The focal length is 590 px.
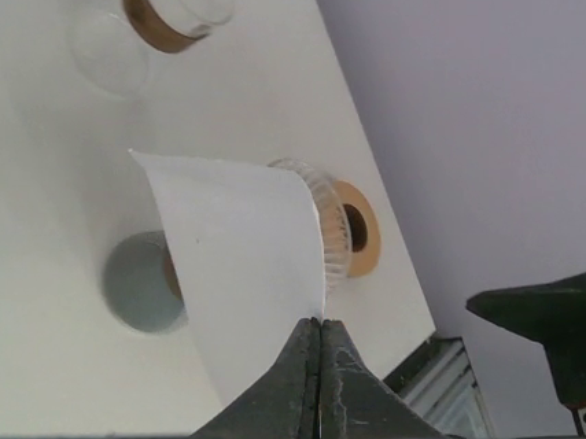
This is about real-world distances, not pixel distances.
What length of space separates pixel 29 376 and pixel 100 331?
2.59 inches

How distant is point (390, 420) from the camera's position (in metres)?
0.081

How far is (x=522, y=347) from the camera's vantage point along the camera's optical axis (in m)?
0.851

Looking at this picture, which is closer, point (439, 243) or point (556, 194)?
point (556, 194)

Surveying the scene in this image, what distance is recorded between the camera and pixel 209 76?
652 mm

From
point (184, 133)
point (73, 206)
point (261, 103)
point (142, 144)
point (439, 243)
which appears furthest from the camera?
point (439, 243)

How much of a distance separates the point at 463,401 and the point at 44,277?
0.637m

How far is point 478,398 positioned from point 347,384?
87.7 cm

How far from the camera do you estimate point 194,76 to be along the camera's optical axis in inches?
25.05

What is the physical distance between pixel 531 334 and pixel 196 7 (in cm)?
36.1

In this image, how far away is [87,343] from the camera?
0.467 meters

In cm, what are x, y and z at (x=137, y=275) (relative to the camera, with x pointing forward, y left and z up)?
(51.7, 13.3, -4.9)

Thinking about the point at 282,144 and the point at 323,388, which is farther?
the point at 282,144

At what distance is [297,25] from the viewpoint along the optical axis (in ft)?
2.634

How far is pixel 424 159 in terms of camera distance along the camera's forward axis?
870 millimetres

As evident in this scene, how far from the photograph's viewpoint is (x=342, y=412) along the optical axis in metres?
0.083

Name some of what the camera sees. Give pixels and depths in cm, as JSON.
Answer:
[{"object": "white filter", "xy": [243, 257], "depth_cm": 17.6}]

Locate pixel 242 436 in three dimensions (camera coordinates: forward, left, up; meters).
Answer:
(0.075, 0.007, -0.028)
